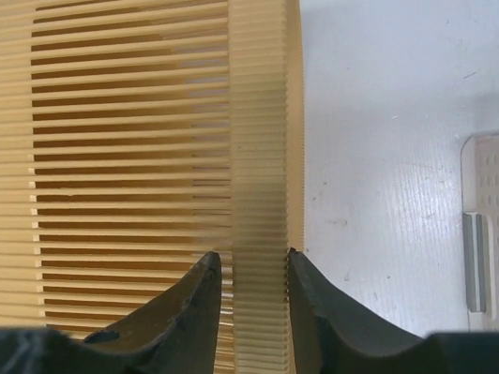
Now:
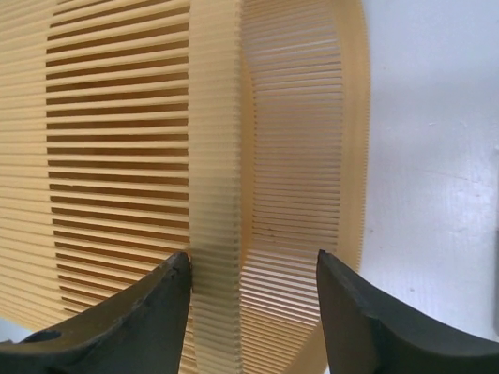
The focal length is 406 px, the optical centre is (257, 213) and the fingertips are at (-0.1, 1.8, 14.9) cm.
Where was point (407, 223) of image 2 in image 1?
[379, 213]
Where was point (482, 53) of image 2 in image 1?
[435, 51]
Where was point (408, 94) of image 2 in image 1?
[371, 90]
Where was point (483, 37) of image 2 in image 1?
[435, 36]
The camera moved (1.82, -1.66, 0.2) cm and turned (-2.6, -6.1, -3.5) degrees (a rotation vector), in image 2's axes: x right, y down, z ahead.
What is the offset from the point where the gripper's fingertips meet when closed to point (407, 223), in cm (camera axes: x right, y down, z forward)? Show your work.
In image 1: (379, 213)
Lens distortion: small
Without the rotation = (379, 213) rotated by (2.6, 6.1, 3.5) degrees = (428, 203)
Parallax in x = 428 - 407 = 21 px
Pixels from centre = 428 - 257 = 171 px
Depth = (focal length * move right - pixels from centre * move ahead) / parallax = (406 * 1.82 - 171 * 0.2) / 21 = (738.92 - 34.2) / 21 = 704.72 / 21 = 33.6 cm
Right of the camera = (x - centre x) * depth / focal length = (407 - 257) * 33.6 / 406 = 12.4 cm
Down from the camera = (y - centre y) * depth / focal length = (223 - 213) * 33.6 / 406 = 0.8 cm
Offset = (right, down, depth) - fingertips = (12.4, 0.8, 33.6) - (-0.1, 1.8, 14.9) = (12.5, -1.0, 18.7) cm
Would closing now pinch that exact spot? no
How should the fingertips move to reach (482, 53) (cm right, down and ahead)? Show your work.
In image 1: (435, 51)
Lens distortion: small
Without the rotation = (435, 51) rotated by (2.6, 6.1, 3.5) degrees = (505, 33)
Parallax in x = 505 - 482 = 23 px
Pixels from centre = 505 - 257 = 248 px
Depth = (focal length * move right - pixels from centre * move ahead) / parallax = (406 * 1.82 - 248 * 0.2) / 23 = (738.92 - 49.6) / 23 = 689.32 / 23 = 30.0 cm
Right of the camera: about 16.8 cm
Down from the camera: about -11.9 cm
Offset = (right, down, depth) - fingertips = (16.8, -11.9, 30.0) - (-0.1, 1.8, 14.9) = (16.9, -13.7, 15.1) cm
Would closing now pinch that exact spot? no
